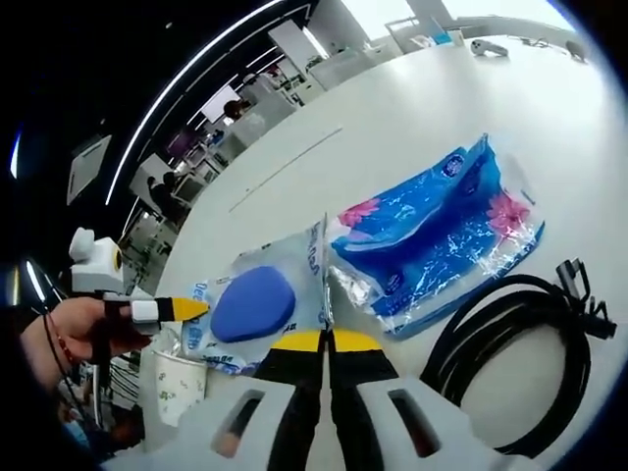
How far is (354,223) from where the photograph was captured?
16.0cm

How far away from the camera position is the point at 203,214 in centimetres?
59.7

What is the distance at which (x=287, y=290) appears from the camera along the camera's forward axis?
0.538 ft

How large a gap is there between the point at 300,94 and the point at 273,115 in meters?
1.549

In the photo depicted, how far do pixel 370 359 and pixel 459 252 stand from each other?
0.261 feet

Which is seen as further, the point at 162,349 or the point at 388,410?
the point at 162,349

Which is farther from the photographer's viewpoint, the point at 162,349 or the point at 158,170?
the point at 158,170

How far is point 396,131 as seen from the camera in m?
0.235

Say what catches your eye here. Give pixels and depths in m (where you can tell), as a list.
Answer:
- patterned paper cup [181, 383]: 0.127 m
- blue oval sponge [252, 303]: 0.177 m
- blue tissue packet [433, 232]: 0.111 m
- coiled black cable [520, 363]

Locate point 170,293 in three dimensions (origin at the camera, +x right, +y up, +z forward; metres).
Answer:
(-0.380, -0.135, 0.396)

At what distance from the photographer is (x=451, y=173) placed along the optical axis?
0.138 m

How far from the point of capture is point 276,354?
82 millimetres

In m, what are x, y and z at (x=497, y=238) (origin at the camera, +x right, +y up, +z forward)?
(0.106, 0.000, 0.094)

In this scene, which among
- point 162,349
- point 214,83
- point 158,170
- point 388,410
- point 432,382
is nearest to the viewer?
point 388,410

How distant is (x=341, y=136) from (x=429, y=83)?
0.750 feet

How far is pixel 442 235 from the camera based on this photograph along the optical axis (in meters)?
0.112

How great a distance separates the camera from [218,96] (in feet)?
7.604

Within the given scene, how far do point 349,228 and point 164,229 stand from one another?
447.5cm
